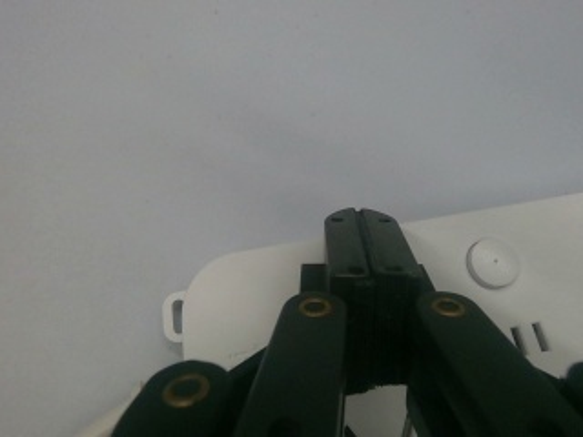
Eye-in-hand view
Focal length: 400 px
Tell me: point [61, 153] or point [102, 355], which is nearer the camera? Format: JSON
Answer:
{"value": "point [102, 355]"}
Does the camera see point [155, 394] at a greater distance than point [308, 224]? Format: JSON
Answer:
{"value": false}
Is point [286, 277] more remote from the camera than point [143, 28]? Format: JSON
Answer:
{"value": false}
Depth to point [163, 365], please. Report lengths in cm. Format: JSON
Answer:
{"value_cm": 13.2}
